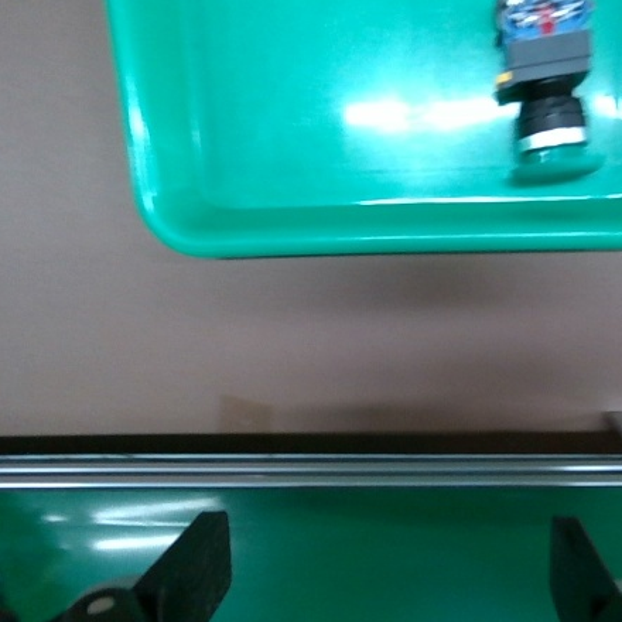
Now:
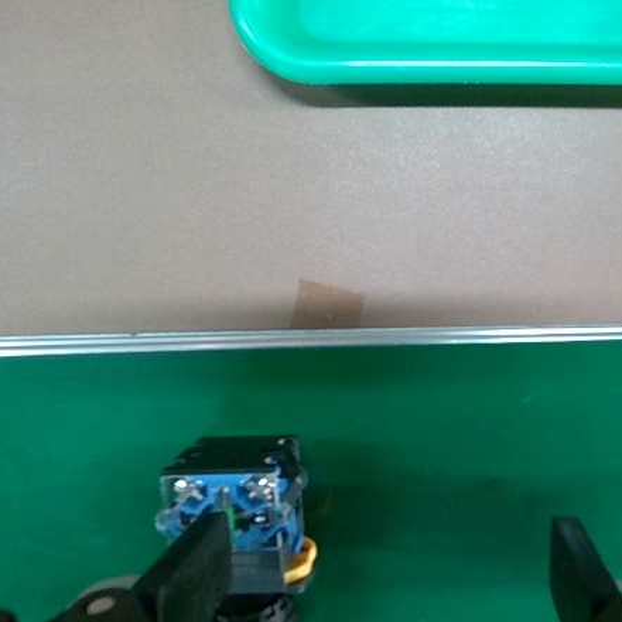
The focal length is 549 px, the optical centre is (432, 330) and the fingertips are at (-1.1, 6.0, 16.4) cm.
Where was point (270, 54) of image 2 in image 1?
[171, 237]
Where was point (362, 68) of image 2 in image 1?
[250, 245]
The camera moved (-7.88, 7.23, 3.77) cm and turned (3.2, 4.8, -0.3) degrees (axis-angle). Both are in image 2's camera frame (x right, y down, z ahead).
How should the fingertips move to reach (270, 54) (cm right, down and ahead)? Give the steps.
Same point in image 1: (171, 237)
Lens distortion: small
Without the rotation = (171, 237) rotated by (-3.2, -4.8, 0.3) degrees = (115, 263)
Parallax in y = 263 − 54 = 209 px
Pixels from centre = 263 − 330 = -67 px
Depth = (focal length × move down − pixels from centre × move ahead) / parallax = (549 × 7.23 − (-67) × 3.77) / 209 = (3969.27 − (-252.59)) / 209 = 4221.86 / 209 = 20.2 cm
Right of the camera ≈ -6.0 cm
Down from the camera ≈ -10.3 cm
Offset = (right, down, depth) − fingertips = (-6.0, -10.3, 20.2) − (-1.1, 6.0, 16.4) = (-4.9, -16.3, 3.8) cm
Between the fingers? no
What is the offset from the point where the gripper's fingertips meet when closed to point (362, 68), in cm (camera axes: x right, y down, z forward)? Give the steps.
Same point in image 1: (250, 245)
Lens distortion: small
Without the rotation = (250, 245) rotated by (-3.2, -4.8, 0.3) degrees = (199, 273)
Parallax in y = 273 − 68 = 205 px
Pixels from centre = 273 − 330 = -57 px
Depth = (focal length × move down − pixels from centre × move ahead) / parallax = (549 × 7.23 − (-57) × 3.77) / 205 = (3969.27 − (-214.89)) / 205 = 4184.16 / 205 = 20.4 cm
Right of the camera = (x − centre x) × depth / focal length = (362 − 432) × 20.4 / 549 = -2.6 cm
Down from the camera = (y − centre y) × depth / focal length = (68 − 330) × 20.4 / 549 = -9.7 cm
Offset = (right, down, depth) − fingertips = (-2.6, -9.7, 20.4) − (-1.1, 6.0, 16.4) = (-1.5, -15.7, 4.0) cm
Between the fingers? no
